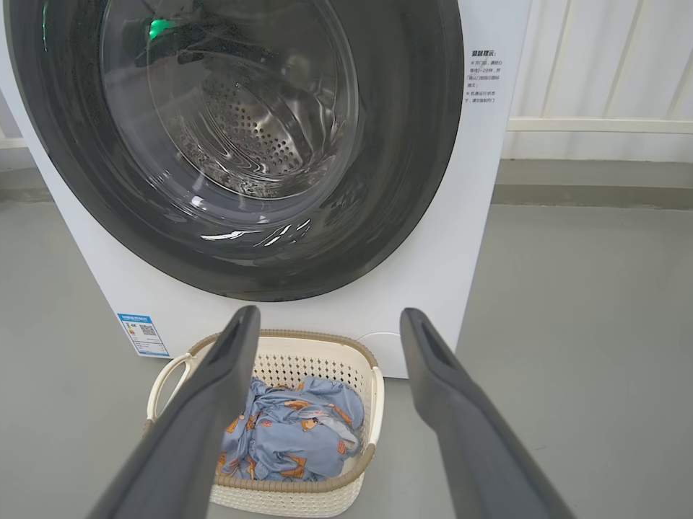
Question: Depth-wise, which is further back, pixel (399, 94) or pixel (422, 287)?
Answer: Pixel (422, 287)

Question: Tell me how far into the scene pixel (631, 407) sits, measured from the camera. No need to be exact.
Answer: 560mm

Question: What's the depth to pixel (398, 142)? No need to be exact.
Answer: 347mm

Question: Less than 3000mm from the camera: is that where pixel (9, 135) is?
Answer: Yes

Question: Answer this for the image: pixel (639, 195) closer to the camera than pixel (363, 352)?
Answer: No

Question: Measure how far pixel (399, 94) and pixel (398, 142) are from each other. No need to be exact.
Answer: 42mm

